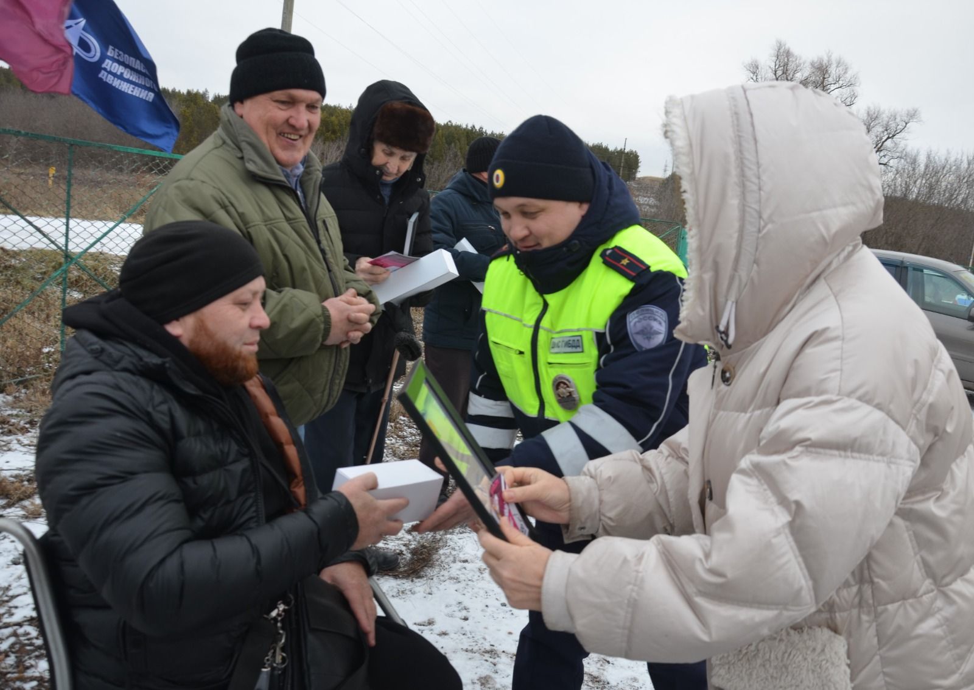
Between the brown fur hat at (404, 126) and the white gift box at (400, 485), which is further from where the shot was taken? the brown fur hat
How long does the black beanie hat at (186, 268) measure from end to end, in metres? roughly 0.23 metres
How far away does the woman in fur hat at (367, 235) sit from the point where this was shot, in metres? roughly 2.93 metres
